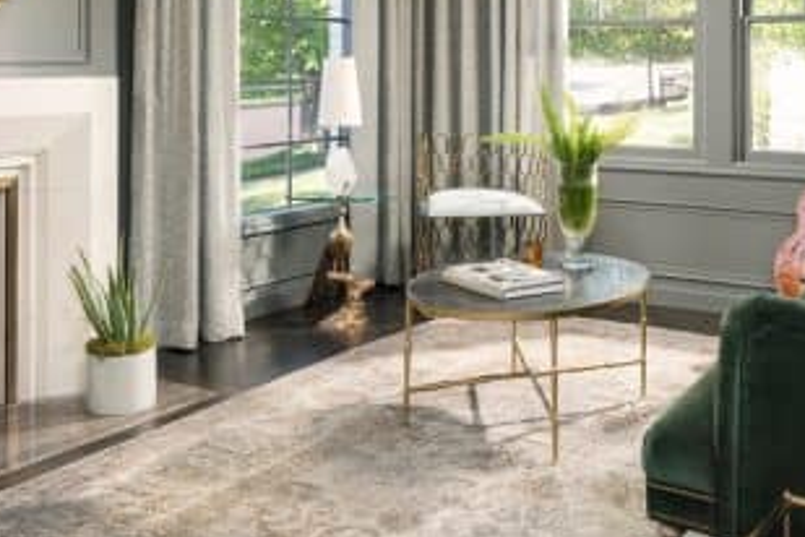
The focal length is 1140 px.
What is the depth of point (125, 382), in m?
3.883
